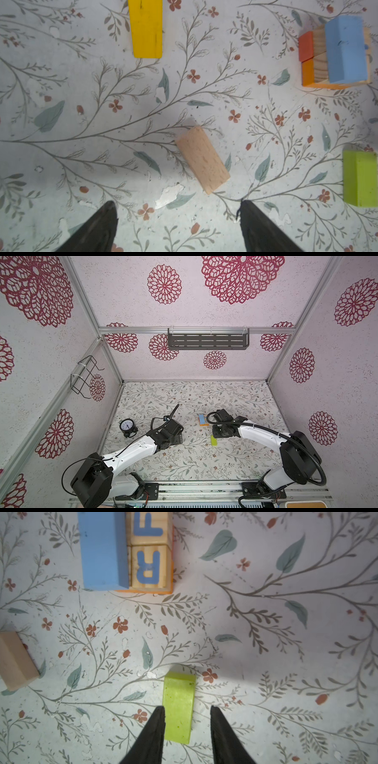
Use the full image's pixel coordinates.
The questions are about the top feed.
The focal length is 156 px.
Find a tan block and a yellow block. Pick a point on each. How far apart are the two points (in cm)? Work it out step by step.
Tan block: pixel (202, 160), depth ≈ 15.4 cm
Yellow block: pixel (145, 19), depth ≈ 14.3 cm
Difference in the image plane ≈ 13.4 cm
Depth difference = 15.4 − 14.3 = 1.1 cm
Total distance = √(difference in the image plane² + depth difference²) = √(13.4² + 1.1²) = 13.4 cm
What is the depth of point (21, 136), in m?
0.143
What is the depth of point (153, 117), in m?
0.163
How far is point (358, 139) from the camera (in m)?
0.203
